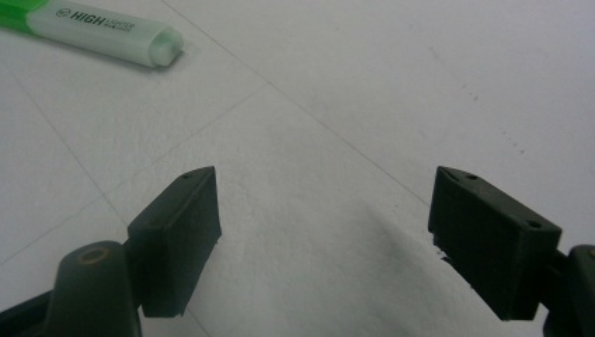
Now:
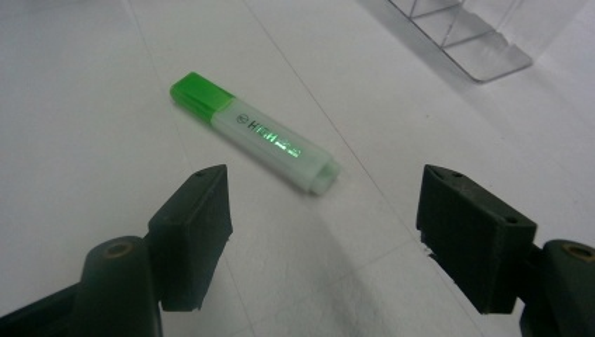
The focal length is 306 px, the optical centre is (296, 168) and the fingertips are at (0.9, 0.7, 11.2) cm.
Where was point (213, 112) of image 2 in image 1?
[26, 13]
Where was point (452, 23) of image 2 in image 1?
out of view
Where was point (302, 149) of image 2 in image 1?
[135, 24]
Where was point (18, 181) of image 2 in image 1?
out of view
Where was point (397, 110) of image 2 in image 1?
out of view
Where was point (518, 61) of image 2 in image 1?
out of view
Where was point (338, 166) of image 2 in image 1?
[181, 36]
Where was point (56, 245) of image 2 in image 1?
out of view
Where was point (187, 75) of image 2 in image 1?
out of view
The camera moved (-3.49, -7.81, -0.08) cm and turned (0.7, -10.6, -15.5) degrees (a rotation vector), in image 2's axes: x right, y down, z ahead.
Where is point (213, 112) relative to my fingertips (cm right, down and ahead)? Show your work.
In image 1: (26, 13)
Lens distortion: small
Without the rotation = (26, 13) rotated by (-0.7, 10.6, 15.5) degrees = (156, -16)
Parallax in y = -16 − 112 = -128 px
Pixels from centre = -16 − 168 = -184 px
Depth = (focal length × move down − pixels from centre × move ahead) ÷ parallax = (306 × (-7.81) − (-184) × (-0.08)) ÷ (-128) = (-2389.86 − 14.72) ÷ (-128) = -2404.58 ÷ (-128) = 18.8 cm
Right of the camera = (x − centre x) × depth ÷ focal length = (213 − 296) × 18.8 ÷ 306 = -5.1 cm
Down from the camera = (y − centre y) × depth ÷ focal length = (112 − 168) × 18.8 ÷ 306 = -3.4 cm
Offset = (right, down, depth) − fingertips = (-5.1, -3.4, 18.8) − (0.9, 0.7, 11.2) = (-6.0, -4.1, 7.6) cm
Is that point where the fingertips would close? no
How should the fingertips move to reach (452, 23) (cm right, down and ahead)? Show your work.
In image 1: out of view, so can't triangulate
Depth ≈ 22.3 cm
Right of the camera ≈ 11.5 cm
Down from the camera ≈ -10.7 cm
Offset = (right, down, depth) − fingertips = (11.5, -10.7, 22.3) − (0.9, 0.7, 11.2) = (10.6, -11.4, 11.1) cm
Is that point where the fingertips would close? no
